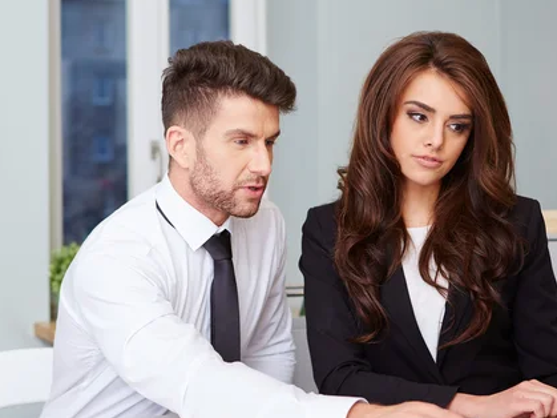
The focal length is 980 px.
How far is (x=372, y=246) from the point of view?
6.21ft

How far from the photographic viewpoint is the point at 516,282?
1.89 meters

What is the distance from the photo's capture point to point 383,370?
1.85 metres

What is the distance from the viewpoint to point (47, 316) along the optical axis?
3.70m

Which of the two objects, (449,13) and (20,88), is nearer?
(20,88)

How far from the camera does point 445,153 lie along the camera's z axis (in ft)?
6.16

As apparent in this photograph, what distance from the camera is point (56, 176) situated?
4087 mm

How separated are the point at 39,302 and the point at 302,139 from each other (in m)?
1.47

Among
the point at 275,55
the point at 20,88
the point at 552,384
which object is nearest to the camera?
the point at 552,384

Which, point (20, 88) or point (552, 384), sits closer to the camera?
point (552, 384)

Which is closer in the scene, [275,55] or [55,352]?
[55,352]

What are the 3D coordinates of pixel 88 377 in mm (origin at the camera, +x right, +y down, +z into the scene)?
(-365, 323, 1876)

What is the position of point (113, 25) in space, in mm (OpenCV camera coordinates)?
(-713, -790, 4246)

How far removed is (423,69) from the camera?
1.92m

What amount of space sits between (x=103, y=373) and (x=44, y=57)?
83.5 inches

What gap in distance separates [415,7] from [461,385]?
312 centimetres

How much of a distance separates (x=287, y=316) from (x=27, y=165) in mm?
1890

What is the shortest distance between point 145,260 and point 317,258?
380 millimetres

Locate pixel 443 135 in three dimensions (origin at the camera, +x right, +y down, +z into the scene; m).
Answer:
(0.31, -0.14, 1.87)

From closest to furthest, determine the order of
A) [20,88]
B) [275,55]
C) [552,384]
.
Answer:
[552,384], [20,88], [275,55]

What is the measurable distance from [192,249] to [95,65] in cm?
251

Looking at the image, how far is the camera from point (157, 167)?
13.9 ft

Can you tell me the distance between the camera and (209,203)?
6.14 ft
